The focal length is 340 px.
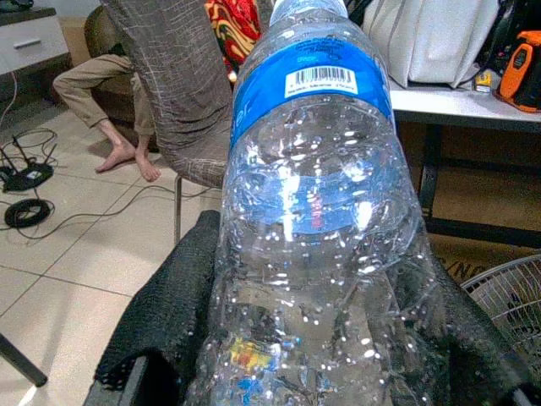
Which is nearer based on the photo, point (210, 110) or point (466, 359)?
point (466, 359)

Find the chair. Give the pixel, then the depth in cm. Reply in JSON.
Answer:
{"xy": [168, 92], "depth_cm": 89.7}

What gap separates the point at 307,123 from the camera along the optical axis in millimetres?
76

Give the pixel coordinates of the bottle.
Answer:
[313, 195]

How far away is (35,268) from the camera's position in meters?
1.175

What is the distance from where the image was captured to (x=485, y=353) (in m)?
0.060

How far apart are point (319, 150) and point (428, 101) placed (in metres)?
0.483

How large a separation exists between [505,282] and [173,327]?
599mm

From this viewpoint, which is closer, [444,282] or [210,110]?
[444,282]

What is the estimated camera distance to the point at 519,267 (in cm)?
50.7

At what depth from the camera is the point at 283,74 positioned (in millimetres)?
84

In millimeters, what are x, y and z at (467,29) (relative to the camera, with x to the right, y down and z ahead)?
(280, -242, 480)

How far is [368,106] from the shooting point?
80 mm

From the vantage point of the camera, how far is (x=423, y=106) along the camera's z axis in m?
0.470

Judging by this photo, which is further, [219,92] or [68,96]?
[68,96]

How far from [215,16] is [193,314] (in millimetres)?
1331

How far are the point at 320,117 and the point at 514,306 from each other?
60.3cm

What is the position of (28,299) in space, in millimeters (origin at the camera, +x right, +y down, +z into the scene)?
(-779, 322, 1077)

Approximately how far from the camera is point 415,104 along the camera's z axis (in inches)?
18.83
